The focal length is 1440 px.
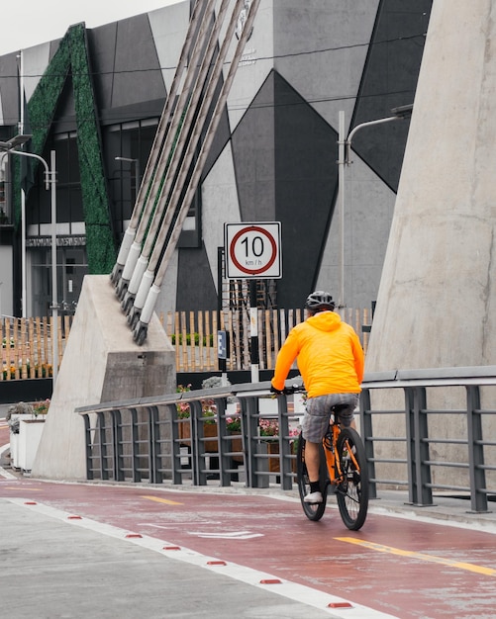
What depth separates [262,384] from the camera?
1373cm

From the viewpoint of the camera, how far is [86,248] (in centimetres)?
6525

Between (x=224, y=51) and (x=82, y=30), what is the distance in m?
41.9

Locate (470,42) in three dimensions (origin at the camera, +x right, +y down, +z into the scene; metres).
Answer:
(2.23, -2.68, 14.39)

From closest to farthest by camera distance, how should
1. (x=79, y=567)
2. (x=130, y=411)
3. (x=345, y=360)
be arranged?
(x=79, y=567) → (x=345, y=360) → (x=130, y=411)

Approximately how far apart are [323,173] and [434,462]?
138ft

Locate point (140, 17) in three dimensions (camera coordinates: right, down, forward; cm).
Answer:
(-448, -1215, 5966)

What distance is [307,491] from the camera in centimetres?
1154

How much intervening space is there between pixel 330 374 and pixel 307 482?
43.5 inches

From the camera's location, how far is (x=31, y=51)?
6706 centimetres

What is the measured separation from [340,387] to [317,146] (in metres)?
42.9

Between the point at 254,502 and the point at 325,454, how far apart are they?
7.40ft

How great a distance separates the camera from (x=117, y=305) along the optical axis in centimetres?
2380

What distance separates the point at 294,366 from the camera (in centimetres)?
4938

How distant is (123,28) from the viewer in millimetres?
60906

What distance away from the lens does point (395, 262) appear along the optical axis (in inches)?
581

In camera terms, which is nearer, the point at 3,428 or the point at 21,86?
the point at 3,428

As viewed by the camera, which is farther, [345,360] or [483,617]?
[345,360]

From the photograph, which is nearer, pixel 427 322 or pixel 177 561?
pixel 177 561

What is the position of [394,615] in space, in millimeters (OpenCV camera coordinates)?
(663, 1387, 6500)

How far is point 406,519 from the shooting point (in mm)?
11109

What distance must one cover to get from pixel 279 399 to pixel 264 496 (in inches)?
38.3

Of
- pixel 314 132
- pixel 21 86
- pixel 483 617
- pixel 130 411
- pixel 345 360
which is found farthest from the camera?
pixel 21 86
